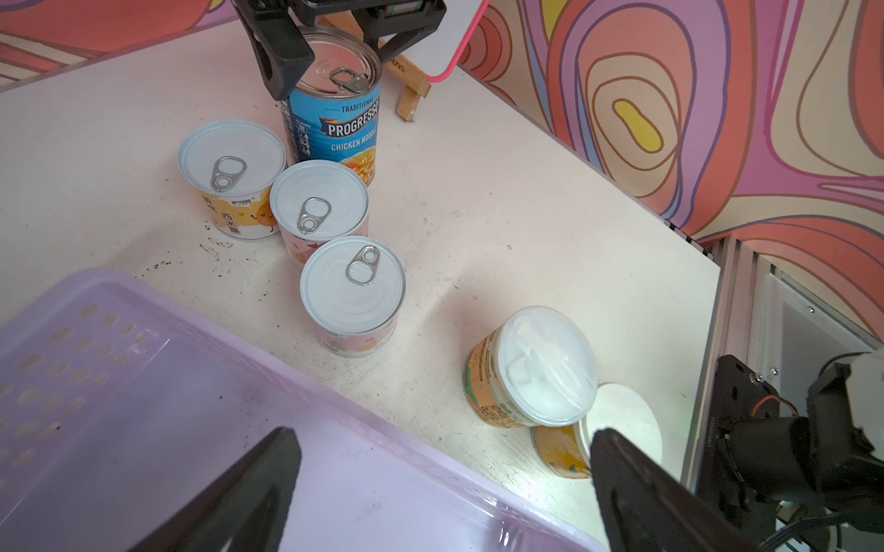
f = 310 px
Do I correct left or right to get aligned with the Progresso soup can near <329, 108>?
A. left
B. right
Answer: A
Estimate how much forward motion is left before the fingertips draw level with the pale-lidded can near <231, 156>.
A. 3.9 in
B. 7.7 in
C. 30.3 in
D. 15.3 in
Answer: B
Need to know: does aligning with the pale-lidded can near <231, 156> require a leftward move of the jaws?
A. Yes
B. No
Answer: A
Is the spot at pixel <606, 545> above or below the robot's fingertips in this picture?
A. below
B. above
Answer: A
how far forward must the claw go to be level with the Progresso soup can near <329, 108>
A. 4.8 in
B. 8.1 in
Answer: B
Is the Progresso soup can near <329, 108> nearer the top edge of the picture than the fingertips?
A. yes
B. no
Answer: A
